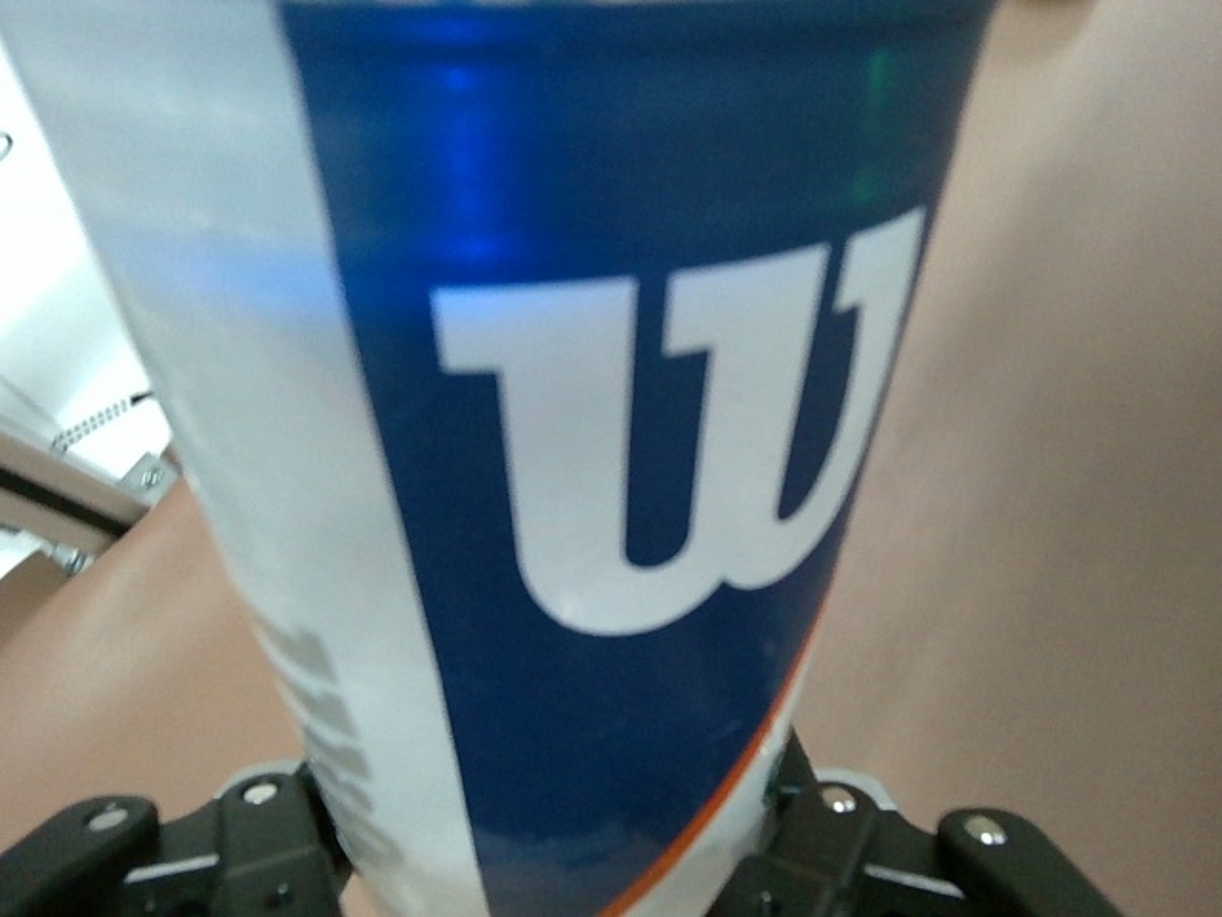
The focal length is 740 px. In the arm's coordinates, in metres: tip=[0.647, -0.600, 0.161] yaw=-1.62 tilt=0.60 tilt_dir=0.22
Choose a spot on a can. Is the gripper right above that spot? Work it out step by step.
Can: at (516, 297)
Spot straight below the gripper: (570, 746)
Gap right in the image ≈ 0.033 m, ignoring height (the point only appears left of the landing spot because of the viewpoint)
Gap up in the image ≈ 0.005 m
Image right, in the arm's axes = (cos(yaw), sin(yaw)) = (cos(-1.62), sin(-1.62)) = (-0.049, -0.999)
Image up, in the arm's axes = (-sin(yaw), cos(yaw)) = (0.999, -0.049)
Move = gap right × image right + gap up × image up = 0.033 × (-0.049, -0.999) + 0.005 × (0.999, -0.049) = (0.003, -0.033) m
New position = tip + move = (0.647, -0.600) + (0.003, -0.033) = (0.650, -0.633) m
Length of the move = √(0.003² + (-0.033)²) = 0.033 m
Lined up (within 0.02 m)? 0.033 ≥ 0.02, so no
